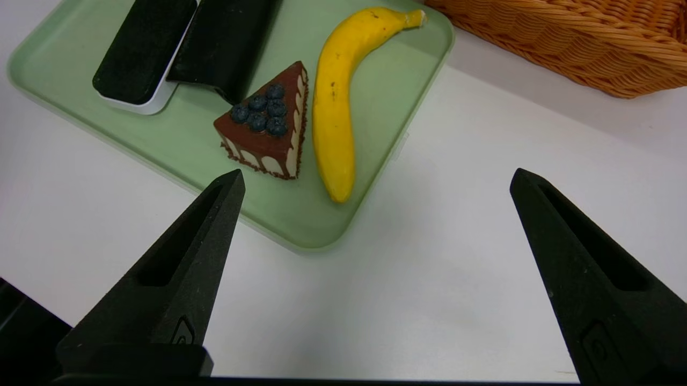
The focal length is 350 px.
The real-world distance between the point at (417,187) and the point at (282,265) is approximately 5 inches.
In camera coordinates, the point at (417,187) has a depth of 12 inches.
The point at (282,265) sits 11 inches from the camera.
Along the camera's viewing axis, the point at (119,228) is 12 inches out.
